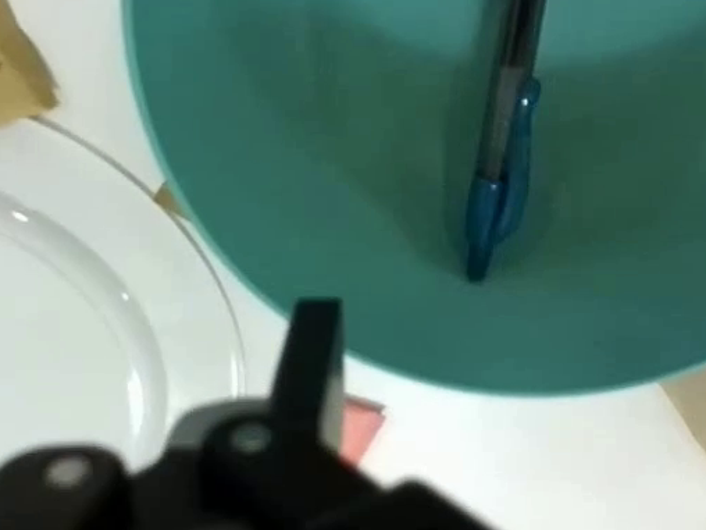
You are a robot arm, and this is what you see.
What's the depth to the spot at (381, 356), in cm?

It's 23.1 centimeters away.

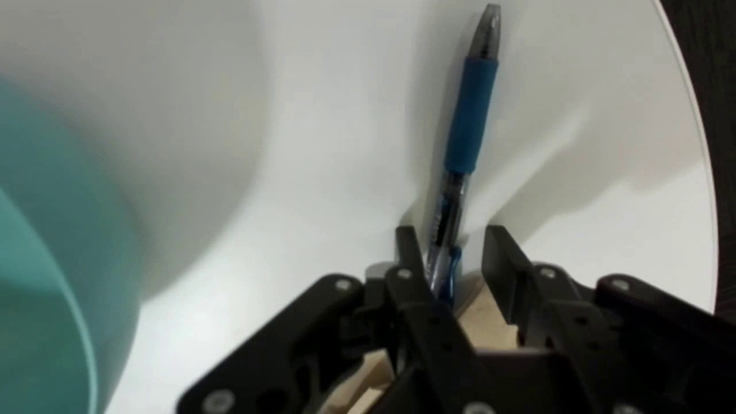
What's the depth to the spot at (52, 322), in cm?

It's 18.0 centimeters away.

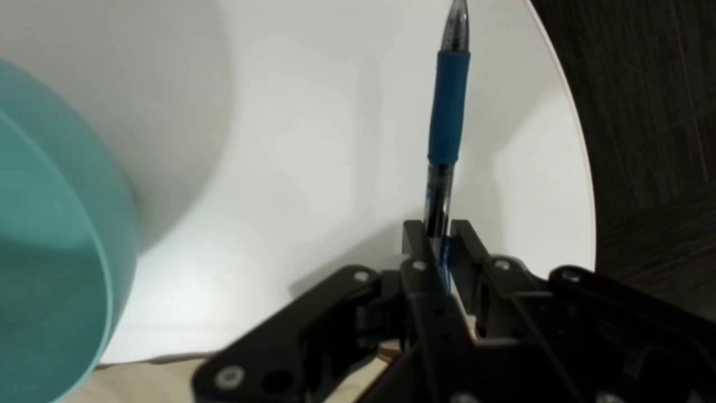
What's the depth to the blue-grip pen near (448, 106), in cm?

It's 14.4 centimeters away.

